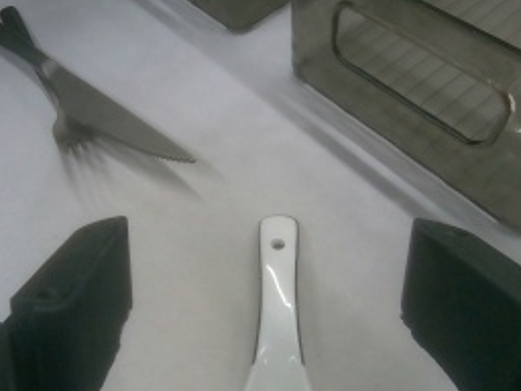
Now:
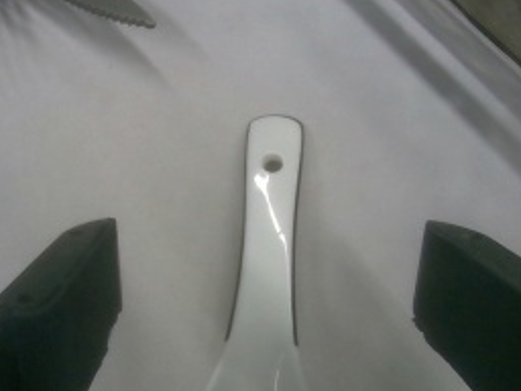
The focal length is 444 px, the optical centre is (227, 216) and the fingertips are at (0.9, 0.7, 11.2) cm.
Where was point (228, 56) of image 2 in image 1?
[243, 179]
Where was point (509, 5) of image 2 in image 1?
[424, 141]
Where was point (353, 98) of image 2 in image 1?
[330, 202]
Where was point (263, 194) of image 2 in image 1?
[272, 264]
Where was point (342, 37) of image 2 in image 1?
[319, 165]
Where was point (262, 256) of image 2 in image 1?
[275, 302]
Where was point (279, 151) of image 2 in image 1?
[282, 236]
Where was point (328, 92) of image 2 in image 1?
[313, 199]
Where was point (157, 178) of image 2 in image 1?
[196, 260]
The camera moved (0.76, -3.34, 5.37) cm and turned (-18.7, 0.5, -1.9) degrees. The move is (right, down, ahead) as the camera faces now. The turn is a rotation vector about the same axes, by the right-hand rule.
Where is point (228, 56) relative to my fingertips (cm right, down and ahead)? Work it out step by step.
Same point in image 1: (243, 179)
Lens distortion: small
Without the rotation = (243, 179) rotated by (18.7, -0.5, 1.9) degrees = (244, 24)
Disparity in y = 24 - 56 = -32 px
Pixels from centre = 24 - 216 = -192 px
Depth = (focal length * move down - pixels from centre * move ahead) / disparity = (444 * (-3.34) - (-192) * 5.37) / (-32) = (-1482.96 - (-1031.04)) / (-32) = -451.92 / (-32) = 14.1 cm
Right of the camera = (x - centre x) * depth / focal length = (228 - 227) * 14.1 / 444 = 0.0 cm
Down from the camera = (y - centre y) * depth / focal length = (56 - 216) * 14.1 / 444 = -5.1 cm
From the fingertips = (right, down, depth) - fingertips = (0.0, -5.1, 14.1) - (0.9, 0.7, 11.2) = (-0.9, -5.8, 2.9) cm
Is that point where the fingertips would close? no
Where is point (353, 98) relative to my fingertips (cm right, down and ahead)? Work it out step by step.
Same point in image 1: (330, 202)
Lens distortion: small
Without the rotation = (330, 202) rotated by (18.7, -0.5, 1.9) degrees = (335, 54)
Disparity in y = 54 - 98 = -44 px
Pixels from centre = 54 - 216 = -162 px
Depth = (focal length * move down - pixels from centre * move ahead) / disparity = (444 * (-3.34) - (-162) * 5.37) / (-44) = (-1482.96 - (-869.94)) / (-44) = -613.02 / (-44) = 13.9 cm
Right of the camera = (x - centre x) * depth / focal length = (353 - 227) * 13.9 / 444 = 3.9 cm
Down from the camera = (y - centre y) * depth / focal length = (98 - 216) * 13.9 / 444 = -3.7 cm
From the fingertips = (right, down, depth) - fingertips = (3.9, -3.7, 13.9) - (0.9, 0.7, 11.2) = (3.0, -4.4, 2.7) cm
Is that point where the fingertips would close? no
